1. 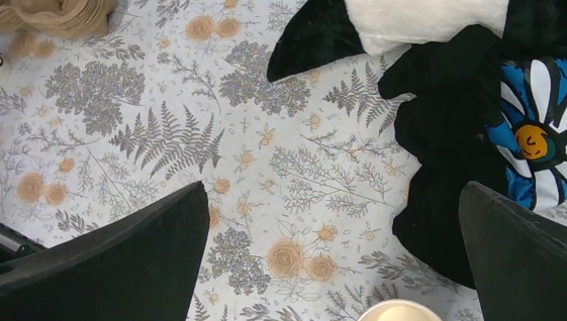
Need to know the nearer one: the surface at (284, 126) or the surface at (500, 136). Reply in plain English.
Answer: The surface at (500, 136), by the look of it.
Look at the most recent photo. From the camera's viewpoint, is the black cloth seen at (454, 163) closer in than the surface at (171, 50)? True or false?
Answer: True.
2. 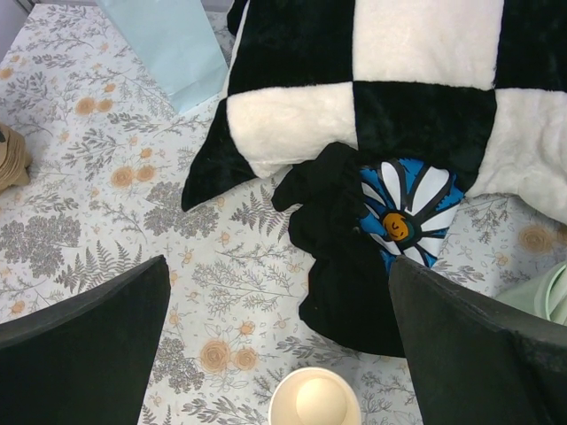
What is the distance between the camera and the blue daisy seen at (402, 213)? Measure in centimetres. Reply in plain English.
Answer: The camera is 45.5 centimetres from the blue daisy seen at (402, 213).
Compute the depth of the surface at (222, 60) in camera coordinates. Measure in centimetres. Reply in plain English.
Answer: That's 60.9 centimetres.
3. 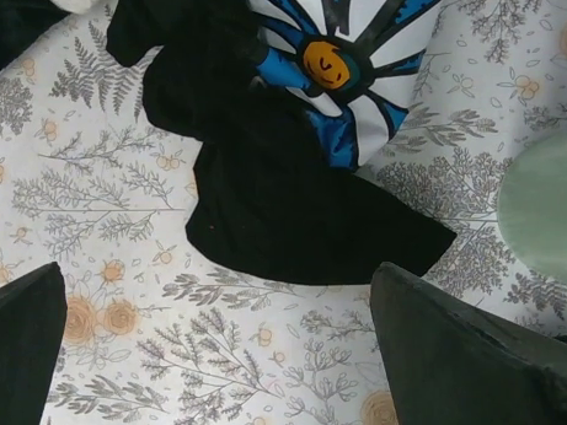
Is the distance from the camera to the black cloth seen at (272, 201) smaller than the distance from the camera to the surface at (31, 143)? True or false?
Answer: True.
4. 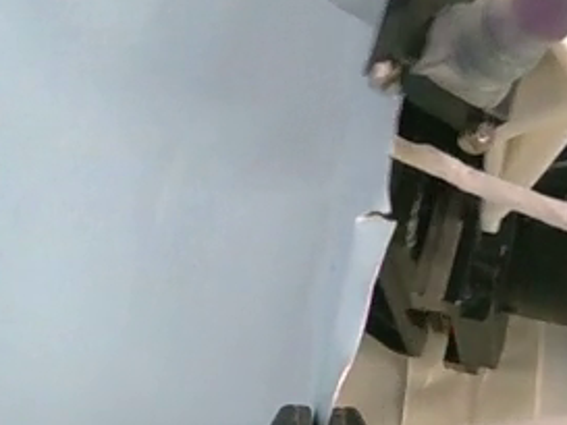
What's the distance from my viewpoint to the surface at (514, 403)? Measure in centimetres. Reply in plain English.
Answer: Its depth is about 25.0 centimetres.
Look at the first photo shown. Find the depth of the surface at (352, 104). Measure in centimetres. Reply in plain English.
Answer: About 51.5 centimetres from the camera.
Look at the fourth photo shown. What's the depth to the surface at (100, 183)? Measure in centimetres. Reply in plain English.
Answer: About 23.7 centimetres.
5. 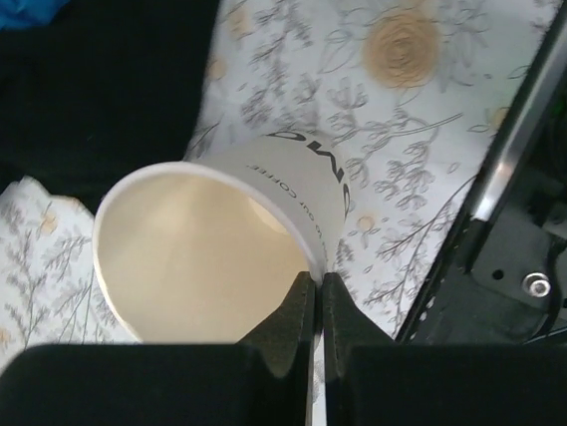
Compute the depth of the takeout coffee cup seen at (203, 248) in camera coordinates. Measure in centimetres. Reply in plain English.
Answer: Approximately 19.3 centimetres.
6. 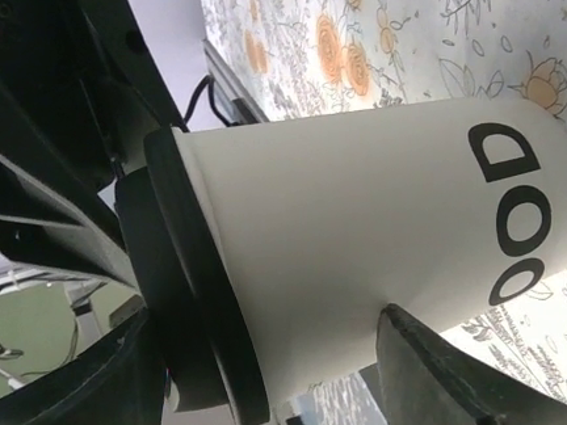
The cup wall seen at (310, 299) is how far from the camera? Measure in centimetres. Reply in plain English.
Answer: 13.1 centimetres from the camera.
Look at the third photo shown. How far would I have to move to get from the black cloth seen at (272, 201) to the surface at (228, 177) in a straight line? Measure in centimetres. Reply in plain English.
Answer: My estimate is 3.5 centimetres.
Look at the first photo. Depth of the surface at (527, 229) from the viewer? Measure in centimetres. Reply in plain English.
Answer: I'd estimate 9.3 centimetres.
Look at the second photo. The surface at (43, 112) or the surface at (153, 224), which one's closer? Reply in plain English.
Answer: Pretty sure it's the surface at (153, 224).
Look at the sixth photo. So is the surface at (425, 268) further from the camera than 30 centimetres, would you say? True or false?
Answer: False.
